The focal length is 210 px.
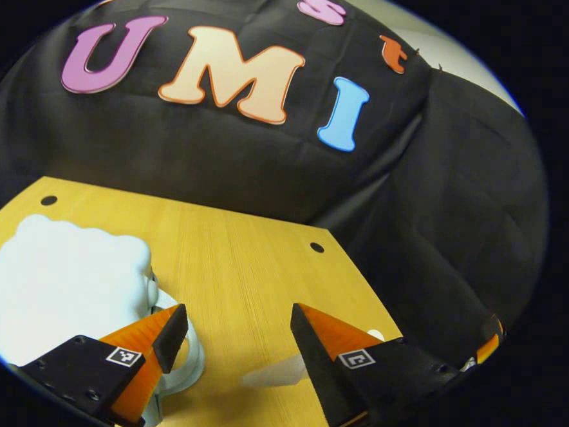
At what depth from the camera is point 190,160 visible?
1.632 feet

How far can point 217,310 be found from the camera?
315mm

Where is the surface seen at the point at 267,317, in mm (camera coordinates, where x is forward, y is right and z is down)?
(345, -24, 224)

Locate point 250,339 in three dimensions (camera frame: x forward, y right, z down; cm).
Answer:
(28.6, -4.6, 24.3)

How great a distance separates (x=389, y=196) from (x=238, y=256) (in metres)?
0.647

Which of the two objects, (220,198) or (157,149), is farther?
(220,198)

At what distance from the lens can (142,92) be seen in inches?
13.01

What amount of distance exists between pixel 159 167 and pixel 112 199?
6.98 inches

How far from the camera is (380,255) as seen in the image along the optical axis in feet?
2.625

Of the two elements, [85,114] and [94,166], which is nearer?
[85,114]

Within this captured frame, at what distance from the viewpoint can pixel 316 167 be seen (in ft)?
2.141

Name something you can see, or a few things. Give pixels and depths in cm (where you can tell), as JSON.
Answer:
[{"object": "tube", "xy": [279, 373]}, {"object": "small pale blue suitcase", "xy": [63, 288]}, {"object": "bench", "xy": [231, 255], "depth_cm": 46.5}]

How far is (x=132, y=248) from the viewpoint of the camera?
7.15 inches

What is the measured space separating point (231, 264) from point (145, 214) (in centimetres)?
27.7

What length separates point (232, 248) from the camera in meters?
0.490

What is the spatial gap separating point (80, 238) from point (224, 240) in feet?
1.214

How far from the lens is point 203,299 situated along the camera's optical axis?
32.1 cm

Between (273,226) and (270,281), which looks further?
(273,226)
